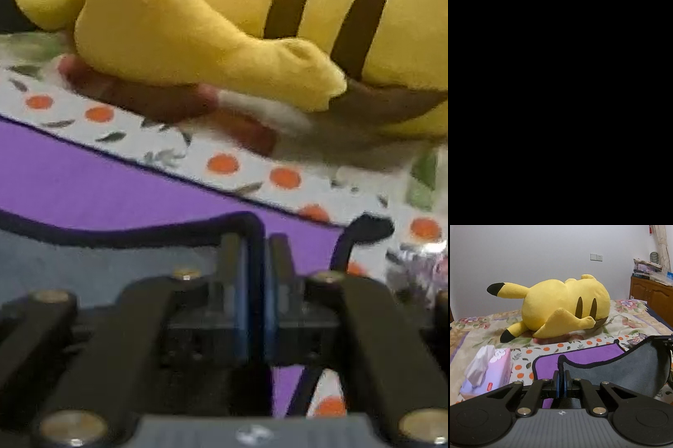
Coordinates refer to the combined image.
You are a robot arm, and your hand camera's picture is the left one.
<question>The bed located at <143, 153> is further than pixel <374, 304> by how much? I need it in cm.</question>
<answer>30.9 cm.</answer>
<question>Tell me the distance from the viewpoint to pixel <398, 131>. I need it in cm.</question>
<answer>46.1 cm.</answer>
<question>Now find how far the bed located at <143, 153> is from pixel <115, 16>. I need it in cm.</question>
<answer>10.1 cm.</answer>
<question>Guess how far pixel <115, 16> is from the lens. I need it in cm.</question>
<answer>40.8 cm.</answer>
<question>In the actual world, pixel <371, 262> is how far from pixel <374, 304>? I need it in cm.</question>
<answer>25.8 cm.</answer>
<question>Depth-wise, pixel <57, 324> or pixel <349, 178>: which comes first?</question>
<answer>Pixel <57, 324>.</answer>
